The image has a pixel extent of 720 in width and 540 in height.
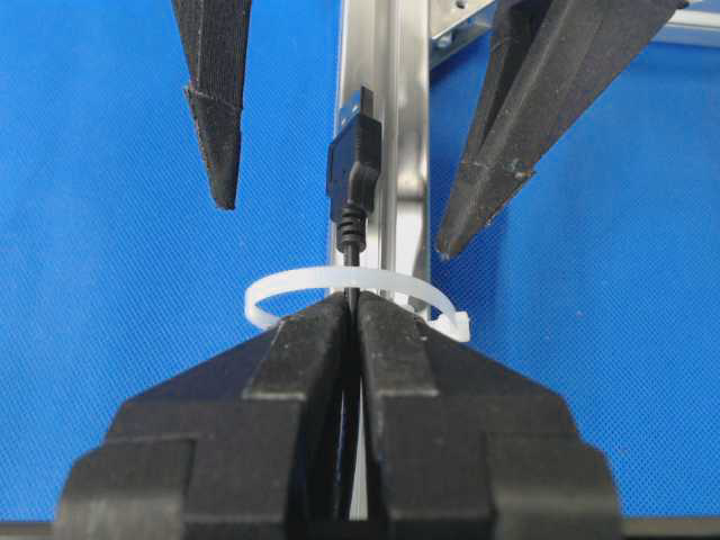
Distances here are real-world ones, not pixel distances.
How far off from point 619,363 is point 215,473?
0.184 metres

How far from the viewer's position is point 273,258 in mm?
241

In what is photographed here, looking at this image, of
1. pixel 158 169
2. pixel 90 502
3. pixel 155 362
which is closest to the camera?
pixel 90 502

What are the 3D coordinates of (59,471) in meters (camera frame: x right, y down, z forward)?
(-0.084, 0.055, 0.208)

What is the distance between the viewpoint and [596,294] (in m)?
0.243

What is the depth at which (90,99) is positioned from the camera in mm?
262

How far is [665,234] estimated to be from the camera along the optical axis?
0.254m

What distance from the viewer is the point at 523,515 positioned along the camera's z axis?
0.255 feet

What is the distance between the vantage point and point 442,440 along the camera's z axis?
0.083 meters

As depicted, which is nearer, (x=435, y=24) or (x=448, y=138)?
(x=435, y=24)

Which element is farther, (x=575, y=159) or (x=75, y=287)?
(x=575, y=159)

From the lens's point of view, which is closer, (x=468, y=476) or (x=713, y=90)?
(x=468, y=476)

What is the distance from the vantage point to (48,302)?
0.229 m

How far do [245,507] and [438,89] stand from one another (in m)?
0.219

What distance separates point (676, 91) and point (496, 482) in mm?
246

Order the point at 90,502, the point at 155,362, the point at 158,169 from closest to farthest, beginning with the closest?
the point at 90,502, the point at 155,362, the point at 158,169

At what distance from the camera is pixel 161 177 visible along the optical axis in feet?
0.822

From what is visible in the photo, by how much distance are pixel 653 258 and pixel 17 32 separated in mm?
244

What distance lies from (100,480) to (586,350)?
0.187m

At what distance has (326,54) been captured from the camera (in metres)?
0.277

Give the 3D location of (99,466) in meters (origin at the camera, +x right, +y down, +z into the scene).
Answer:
(-0.028, 0.020, 0.079)

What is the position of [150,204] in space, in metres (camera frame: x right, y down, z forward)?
(-0.069, -0.026, 0.246)

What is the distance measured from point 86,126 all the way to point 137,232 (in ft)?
0.155
